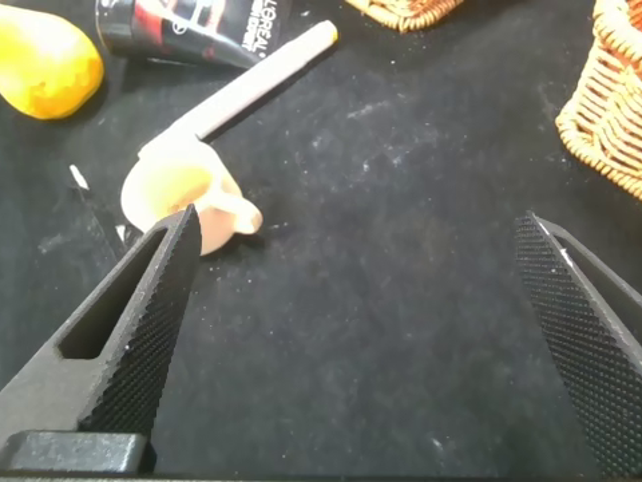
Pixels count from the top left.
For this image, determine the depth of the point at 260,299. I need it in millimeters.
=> roughly 224 millimeters
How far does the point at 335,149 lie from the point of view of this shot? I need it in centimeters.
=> roughly 25.6 centimeters
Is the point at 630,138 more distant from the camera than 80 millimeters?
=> yes
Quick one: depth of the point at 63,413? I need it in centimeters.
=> roughly 6.6 centimeters
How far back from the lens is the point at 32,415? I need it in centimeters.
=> roughly 6.5 centimeters
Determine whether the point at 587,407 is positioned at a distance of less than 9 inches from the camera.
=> yes
